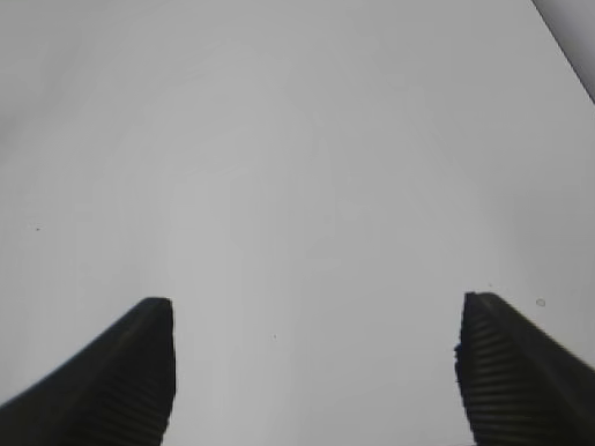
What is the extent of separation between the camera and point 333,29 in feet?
1.86

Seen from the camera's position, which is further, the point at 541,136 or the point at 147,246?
the point at 541,136

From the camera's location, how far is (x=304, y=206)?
1.435 feet

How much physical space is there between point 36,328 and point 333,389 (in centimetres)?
19.7

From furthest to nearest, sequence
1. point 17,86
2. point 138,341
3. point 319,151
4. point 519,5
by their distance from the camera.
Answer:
point 519,5
point 17,86
point 319,151
point 138,341

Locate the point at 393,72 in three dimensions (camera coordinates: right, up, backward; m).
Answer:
(0.090, 0.142, -0.529)

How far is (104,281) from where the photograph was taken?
1.317ft

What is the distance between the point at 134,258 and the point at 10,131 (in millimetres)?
174

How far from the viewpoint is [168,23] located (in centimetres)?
57.3

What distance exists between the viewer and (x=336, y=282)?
39.8cm

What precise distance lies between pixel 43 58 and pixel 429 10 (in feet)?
1.25

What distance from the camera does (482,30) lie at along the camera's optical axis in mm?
564

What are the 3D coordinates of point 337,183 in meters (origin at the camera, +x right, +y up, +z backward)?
(0.032, 0.032, -0.451)

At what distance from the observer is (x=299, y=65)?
535 millimetres

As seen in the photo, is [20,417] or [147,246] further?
[147,246]

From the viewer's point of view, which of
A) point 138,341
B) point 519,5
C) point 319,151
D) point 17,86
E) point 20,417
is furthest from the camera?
point 519,5

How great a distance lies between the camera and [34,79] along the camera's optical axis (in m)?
0.53

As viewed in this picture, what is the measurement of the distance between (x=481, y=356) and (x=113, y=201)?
0.38 metres

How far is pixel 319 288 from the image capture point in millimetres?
395

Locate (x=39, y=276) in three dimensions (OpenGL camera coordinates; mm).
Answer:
(-177, -37, -404)

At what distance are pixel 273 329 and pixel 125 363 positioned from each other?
287mm

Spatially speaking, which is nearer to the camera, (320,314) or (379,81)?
(320,314)

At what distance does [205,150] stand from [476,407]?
0.39 m
